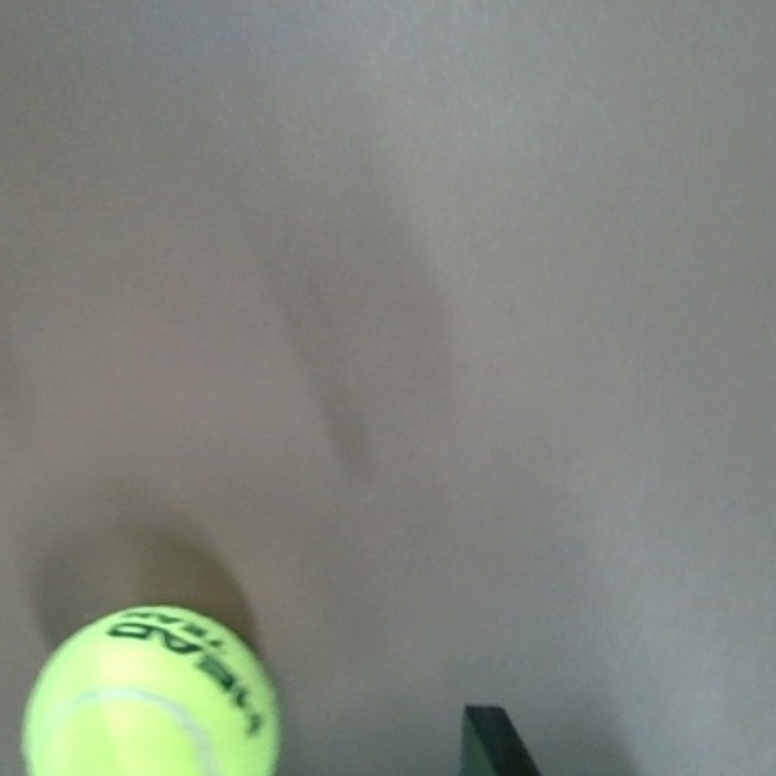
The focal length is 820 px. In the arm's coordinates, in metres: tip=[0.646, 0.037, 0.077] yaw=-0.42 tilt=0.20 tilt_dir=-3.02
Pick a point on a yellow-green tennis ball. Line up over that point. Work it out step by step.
Yellow-green tennis ball: pixel (149, 745)
Going straight down, the gripper lands at: (289, 573)
Error right in the picture: about -0.022 m
Error up in the picture: about -0.016 m
Picture right, in the arm's axes = (cos(yaw), sin(yaw)) = (cos(-0.42), sin(-0.42)) = (0.913, -0.408)
Picture up, in the arm's axes = (-sin(yaw), cos(yaw)) = (0.408, 0.913)
Move = error right * picture right + error up * picture up = -0.022 * (0.913, -0.408) + (-0.016) * (0.408, 0.913) = (-0.027, -0.006) m
Goal = tip + move = (0.646, 0.037) + (-0.027, -0.006) = (0.619, 0.031) m
Distance to move = sqrt((-0.027)^2 + (-0.006)^2) = 0.028 m
Lined up already (within 0.02 m)? 0.028 >= 0.02, so no
